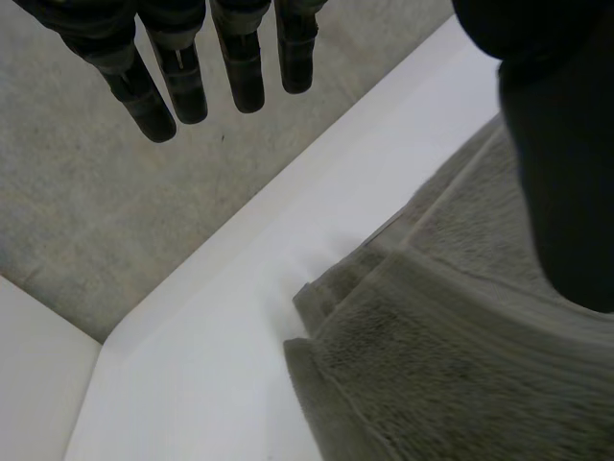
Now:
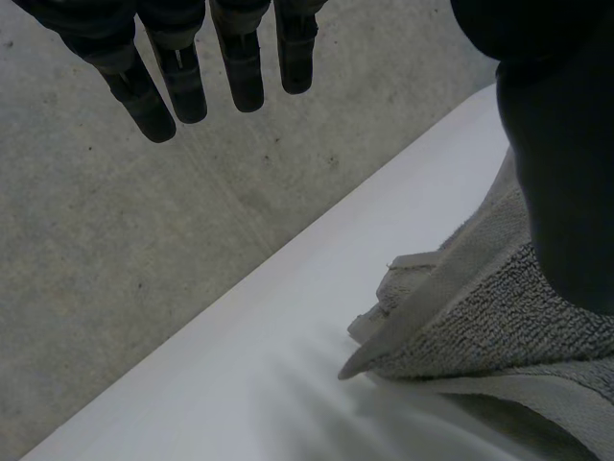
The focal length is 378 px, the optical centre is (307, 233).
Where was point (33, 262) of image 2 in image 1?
[113, 113]
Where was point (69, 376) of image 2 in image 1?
[167, 232]
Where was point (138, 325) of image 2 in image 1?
[225, 180]
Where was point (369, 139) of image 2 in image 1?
out of view
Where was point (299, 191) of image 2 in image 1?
[386, 23]
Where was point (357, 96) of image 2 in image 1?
out of view
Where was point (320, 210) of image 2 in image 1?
[410, 47]
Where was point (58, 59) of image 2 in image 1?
out of view
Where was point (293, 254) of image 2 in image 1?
[386, 93]
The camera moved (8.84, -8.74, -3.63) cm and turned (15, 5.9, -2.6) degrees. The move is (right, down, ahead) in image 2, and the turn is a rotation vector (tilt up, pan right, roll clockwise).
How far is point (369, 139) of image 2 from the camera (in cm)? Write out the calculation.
Same point in image 1: out of view, so can't triangulate
Depth by eye: about 79.3 cm
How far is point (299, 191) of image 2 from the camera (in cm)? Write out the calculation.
Same point in image 1: (386, 23)
Lens distortion: small
Corrected for the turn = (386, 23) rotated by (-15, -5.9, 2.6) degrees = (347, 143)
Shift in x = 347 - 299 = 48 px
Pixels from centre = 347 - 307 = 40 px
Depth = (focal length * move right - pixels from centre * move ahead) / shift = (378 * 8.84 - 40 * (-3.63)) / 48 = (3341.52 - (-145.2)) / 48 = 3486.72 / 48 = 72.6 cm
